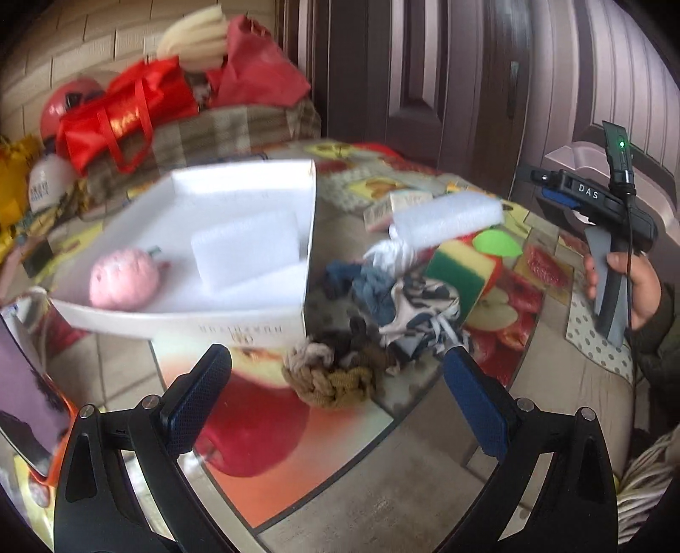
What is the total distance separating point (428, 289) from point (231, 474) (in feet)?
0.508

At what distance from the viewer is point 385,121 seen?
80.8 cm

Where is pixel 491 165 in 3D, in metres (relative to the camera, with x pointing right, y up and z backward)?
(0.368, 0.267, -0.500)

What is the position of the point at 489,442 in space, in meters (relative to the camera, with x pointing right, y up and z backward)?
(0.049, -0.052, -0.061)

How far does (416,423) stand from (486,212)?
0.546 feet

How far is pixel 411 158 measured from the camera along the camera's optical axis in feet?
2.654

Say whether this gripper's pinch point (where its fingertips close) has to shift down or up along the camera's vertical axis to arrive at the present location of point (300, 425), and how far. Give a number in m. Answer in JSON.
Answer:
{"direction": "down", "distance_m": 0.049}

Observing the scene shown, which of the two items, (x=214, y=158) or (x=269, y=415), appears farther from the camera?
(x=214, y=158)

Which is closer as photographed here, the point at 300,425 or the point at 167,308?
the point at 300,425

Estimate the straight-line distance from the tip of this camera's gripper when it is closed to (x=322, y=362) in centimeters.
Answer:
1.9

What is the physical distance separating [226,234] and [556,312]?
322mm

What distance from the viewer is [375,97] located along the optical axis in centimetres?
78.5

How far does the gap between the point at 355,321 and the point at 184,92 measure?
2.486 feet

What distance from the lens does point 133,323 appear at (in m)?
0.141

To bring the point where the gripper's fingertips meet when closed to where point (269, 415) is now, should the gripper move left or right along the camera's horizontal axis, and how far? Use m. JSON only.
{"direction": "left", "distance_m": 0.039}

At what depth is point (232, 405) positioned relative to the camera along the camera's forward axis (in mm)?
137

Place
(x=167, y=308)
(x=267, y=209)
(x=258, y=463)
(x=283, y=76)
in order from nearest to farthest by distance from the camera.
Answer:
1. (x=258, y=463)
2. (x=167, y=308)
3. (x=267, y=209)
4. (x=283, y=76)

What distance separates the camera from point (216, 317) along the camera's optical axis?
140 mm

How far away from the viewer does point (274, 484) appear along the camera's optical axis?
0.103 metres

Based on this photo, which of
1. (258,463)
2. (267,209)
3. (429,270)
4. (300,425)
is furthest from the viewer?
(267,209)

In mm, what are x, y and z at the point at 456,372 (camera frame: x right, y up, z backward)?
(49, -38, -94)

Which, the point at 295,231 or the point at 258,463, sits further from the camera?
the point at 295,231

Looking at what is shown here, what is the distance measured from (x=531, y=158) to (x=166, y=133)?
3.150 feet

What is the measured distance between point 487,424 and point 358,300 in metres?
0.145

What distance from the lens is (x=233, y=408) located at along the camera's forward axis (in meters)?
0.136

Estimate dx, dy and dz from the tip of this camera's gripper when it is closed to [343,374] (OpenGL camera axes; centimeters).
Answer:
(0.4, -1.7, -0.3)

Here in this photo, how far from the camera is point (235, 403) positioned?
0.138 metres
